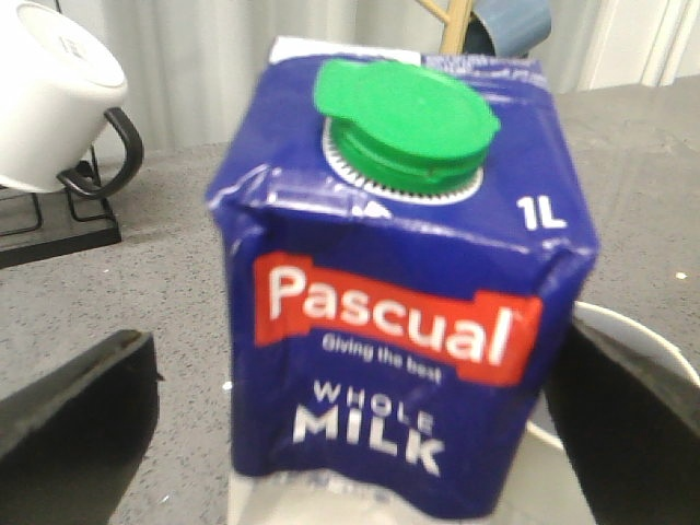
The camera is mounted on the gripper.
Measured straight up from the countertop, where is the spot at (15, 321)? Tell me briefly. Its height is 0.0 inches.
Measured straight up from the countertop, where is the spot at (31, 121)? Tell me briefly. Its height is 4.5 inches.
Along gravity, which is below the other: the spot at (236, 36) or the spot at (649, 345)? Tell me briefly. It's the spot at (649, 345).
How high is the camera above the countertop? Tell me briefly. It's 9.4 inches up.
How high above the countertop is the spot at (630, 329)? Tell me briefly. It's 3.4 inches up.
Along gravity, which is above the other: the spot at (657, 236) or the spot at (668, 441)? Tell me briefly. The spot at (668, 441) is higher.
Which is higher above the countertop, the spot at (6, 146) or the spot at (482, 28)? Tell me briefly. The spot at (482, 28) is higher.
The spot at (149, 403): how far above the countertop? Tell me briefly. It's 6.5 inches up.
